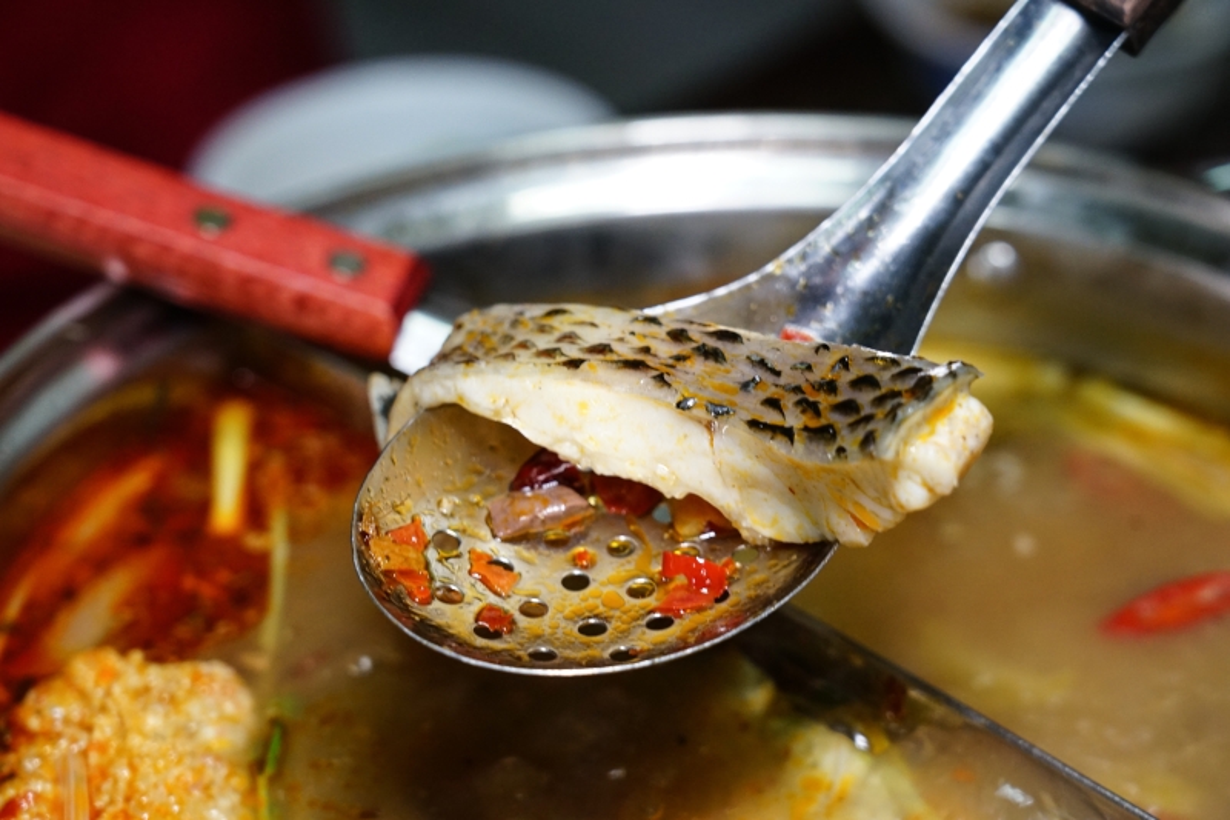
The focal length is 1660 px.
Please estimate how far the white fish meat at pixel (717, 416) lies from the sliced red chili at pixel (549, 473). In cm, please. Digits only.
3.3
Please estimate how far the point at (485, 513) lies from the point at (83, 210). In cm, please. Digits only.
10.3
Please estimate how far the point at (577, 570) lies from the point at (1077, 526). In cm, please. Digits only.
11.4
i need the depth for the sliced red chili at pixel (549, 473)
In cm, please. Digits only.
26.2
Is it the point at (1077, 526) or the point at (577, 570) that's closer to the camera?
point at (577, 570)
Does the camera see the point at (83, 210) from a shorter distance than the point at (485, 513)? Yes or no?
no
